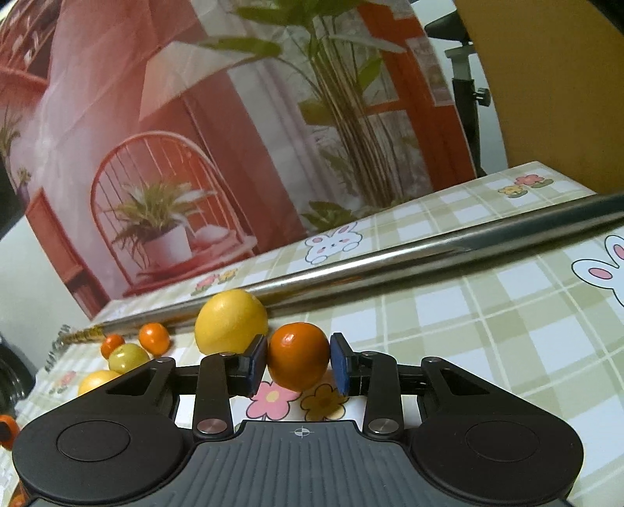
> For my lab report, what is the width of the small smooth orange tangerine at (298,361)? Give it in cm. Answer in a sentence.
From the image, the width of the small smooth orange tangerine at (298,361) is estimated at 2.9 centimeters.
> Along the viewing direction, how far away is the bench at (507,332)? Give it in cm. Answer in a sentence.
The depth of the bench at (507,332) is 14.0 centimeters.
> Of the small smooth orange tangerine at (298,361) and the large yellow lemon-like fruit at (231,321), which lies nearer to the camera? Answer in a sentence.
Between the small smooth orange tangerine at (298,361) and the large yellow lemon-like fruit at (231,321), the lens is nearest to the small smooth orange tangerine.
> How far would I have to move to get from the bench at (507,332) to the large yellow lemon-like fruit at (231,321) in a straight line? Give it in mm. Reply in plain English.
Straight-line distance, the bench at (507,332) to the large yellow lemon-like fruit at (231,321): 187 millimeters.
